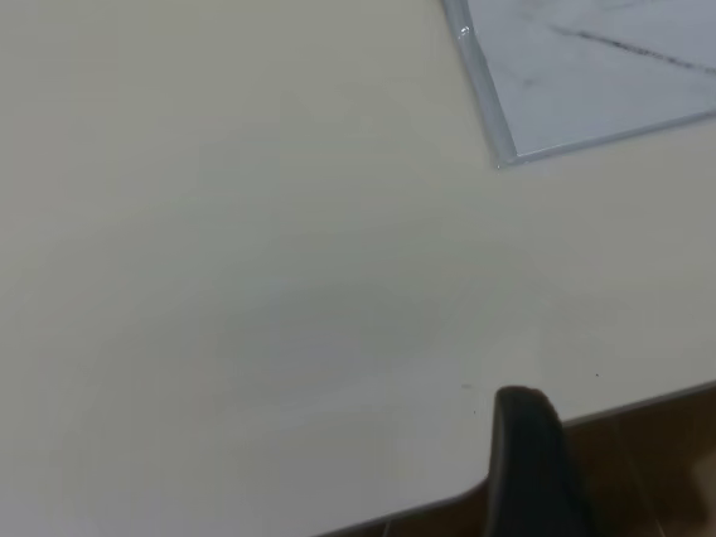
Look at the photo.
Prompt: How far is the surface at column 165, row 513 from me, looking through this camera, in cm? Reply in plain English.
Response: In this image, the depth of the surface at column 165, row 513 is roughly 43 cm.

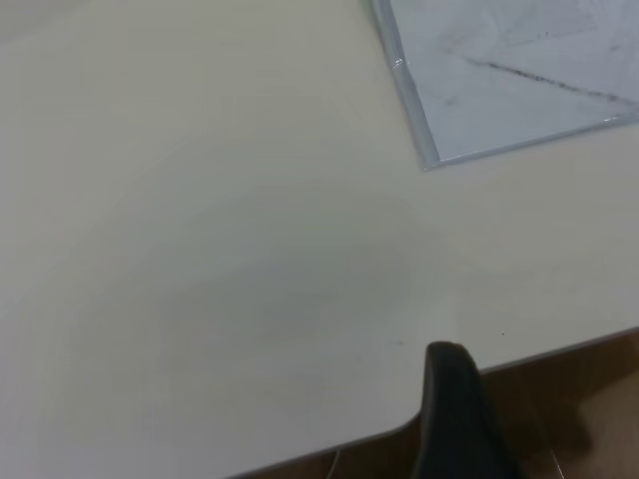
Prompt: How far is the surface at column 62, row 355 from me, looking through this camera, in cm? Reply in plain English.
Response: In this image, the depth of the surface at column 62, row 355 is roughly 45 cm.

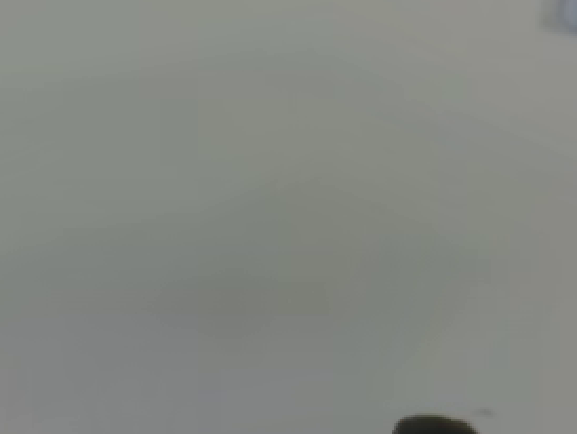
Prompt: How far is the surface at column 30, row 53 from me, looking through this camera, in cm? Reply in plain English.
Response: In this image, the depth of the surface at column 30, row 53 is roughly 51 cm.

